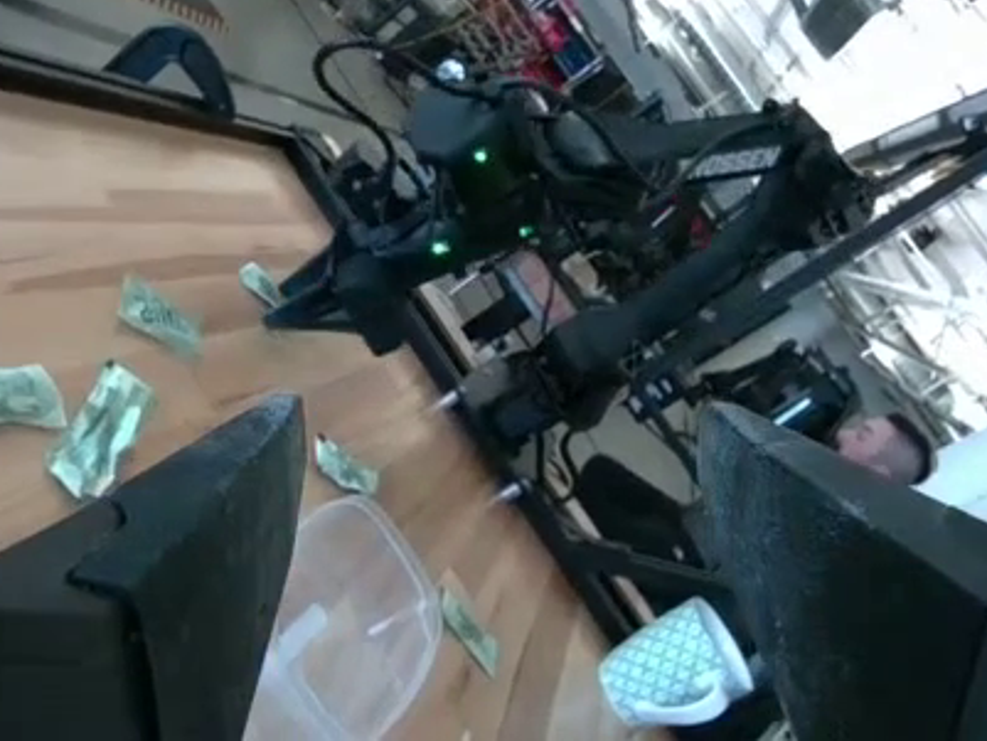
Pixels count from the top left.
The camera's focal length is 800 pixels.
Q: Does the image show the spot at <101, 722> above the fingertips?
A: no
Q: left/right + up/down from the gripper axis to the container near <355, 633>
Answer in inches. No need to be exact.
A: left: 2, down: 10
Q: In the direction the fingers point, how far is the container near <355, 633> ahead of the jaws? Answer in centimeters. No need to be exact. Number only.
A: 24
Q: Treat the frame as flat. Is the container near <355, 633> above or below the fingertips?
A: below
